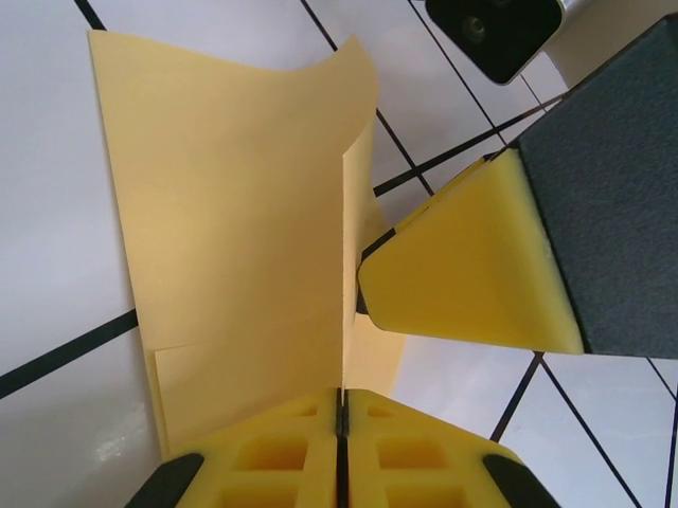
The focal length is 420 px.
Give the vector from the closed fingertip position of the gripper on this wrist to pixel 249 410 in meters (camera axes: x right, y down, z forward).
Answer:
(-0.023, 0.004, 0.010)

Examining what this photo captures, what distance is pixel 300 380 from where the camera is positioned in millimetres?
115

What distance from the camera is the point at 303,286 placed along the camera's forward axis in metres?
0.127

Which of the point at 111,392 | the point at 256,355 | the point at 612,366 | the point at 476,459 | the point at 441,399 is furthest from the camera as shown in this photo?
the point at 612,366

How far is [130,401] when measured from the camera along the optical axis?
91 mm

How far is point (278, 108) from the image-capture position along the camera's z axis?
5.98 inches

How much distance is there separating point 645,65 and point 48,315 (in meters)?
0.120

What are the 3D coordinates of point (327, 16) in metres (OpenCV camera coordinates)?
(-0.004, -0.115, 0.199)

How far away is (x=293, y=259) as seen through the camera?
13.0 cm

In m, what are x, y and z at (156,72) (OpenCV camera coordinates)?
(-0.056, -0.057, 0.129)

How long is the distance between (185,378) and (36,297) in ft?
0.119

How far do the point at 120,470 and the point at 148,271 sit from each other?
1.75 inches

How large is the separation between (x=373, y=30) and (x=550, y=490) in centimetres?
22.6

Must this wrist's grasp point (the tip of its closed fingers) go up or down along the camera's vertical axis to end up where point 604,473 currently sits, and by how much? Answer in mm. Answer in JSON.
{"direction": "down", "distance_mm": 61}

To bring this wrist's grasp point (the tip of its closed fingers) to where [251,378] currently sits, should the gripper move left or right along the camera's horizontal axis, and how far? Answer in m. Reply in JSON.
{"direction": "left", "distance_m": 0.023}

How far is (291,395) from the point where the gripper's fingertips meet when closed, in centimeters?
2.3

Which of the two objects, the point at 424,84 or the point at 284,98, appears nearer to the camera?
the point at 284,98

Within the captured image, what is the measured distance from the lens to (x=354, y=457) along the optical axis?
0.064 m

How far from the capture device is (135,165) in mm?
113

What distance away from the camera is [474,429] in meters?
0.148

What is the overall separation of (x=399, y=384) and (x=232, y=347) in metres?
0.058

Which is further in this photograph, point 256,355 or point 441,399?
point 441,399

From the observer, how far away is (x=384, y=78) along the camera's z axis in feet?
0.677

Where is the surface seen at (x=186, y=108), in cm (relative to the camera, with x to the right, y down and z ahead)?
(-4.7, -4.6, 13.1)

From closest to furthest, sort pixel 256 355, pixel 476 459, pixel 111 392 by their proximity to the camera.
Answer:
1. pixel 476 459
2. pixel 111 392
3. pixel 256 355

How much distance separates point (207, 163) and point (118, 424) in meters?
0.074

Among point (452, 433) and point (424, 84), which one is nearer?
point (452, 433)
